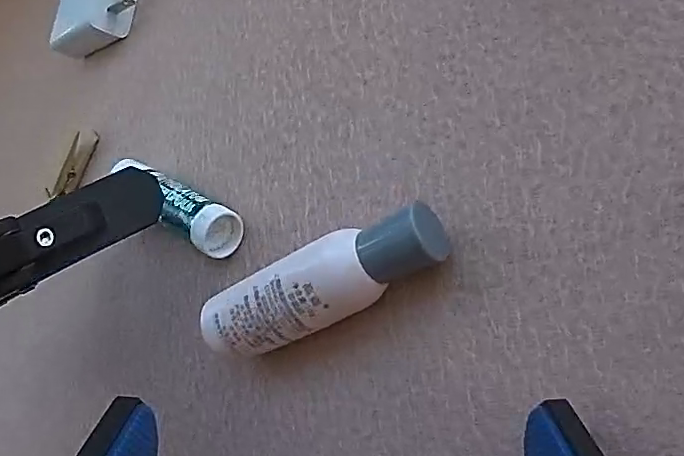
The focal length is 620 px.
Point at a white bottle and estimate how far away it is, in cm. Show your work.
Position in the image: (332, 278)
Edge pixels: (305, 246), (341, 318)
Size in the image = sqrt((341 - 305)^2 + (318 - 246)^2) = 80 px
Real size ≈ 2.0 cm
Distance = focal length * real size / size in the image = 620 * 2.0 / 80 = 15.5 cm
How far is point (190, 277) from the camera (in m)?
0.207
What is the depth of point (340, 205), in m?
0.170
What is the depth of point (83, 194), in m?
0.168
